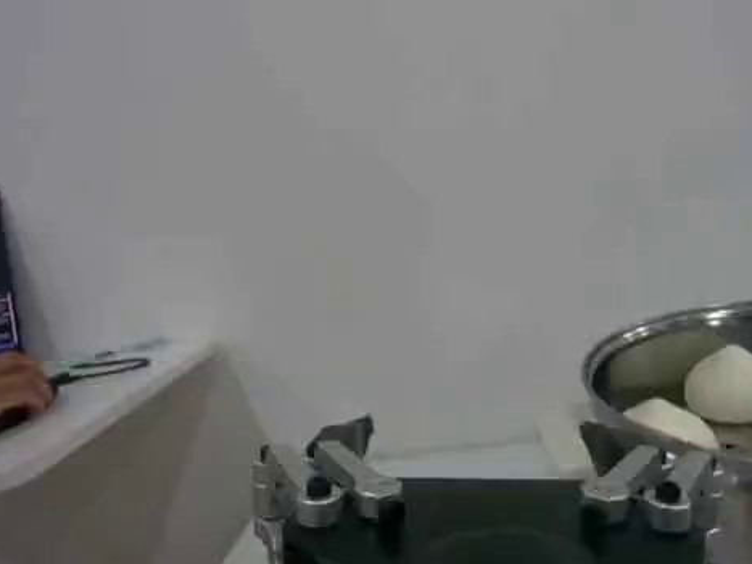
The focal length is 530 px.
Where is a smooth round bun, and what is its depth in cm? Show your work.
Position in the image: (733, 384)
Endpoints: (733, 345), (733, 423)
Size in the image = 423 - 345 = 78 px
Real size ≈ 6.2 cm
Distance = focal length × real size / size in the image = 530 × 6.2 / 78 = 42.1 cm
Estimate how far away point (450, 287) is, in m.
0.727
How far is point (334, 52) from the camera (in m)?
0.671
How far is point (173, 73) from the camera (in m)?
0.695
